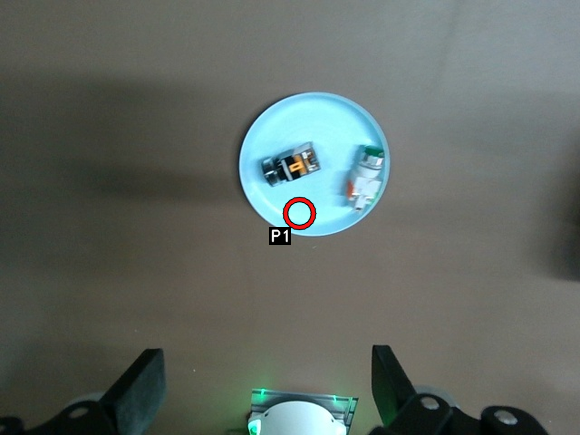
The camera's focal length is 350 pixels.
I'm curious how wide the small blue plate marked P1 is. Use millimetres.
188 mm
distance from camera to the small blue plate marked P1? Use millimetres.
481 mm
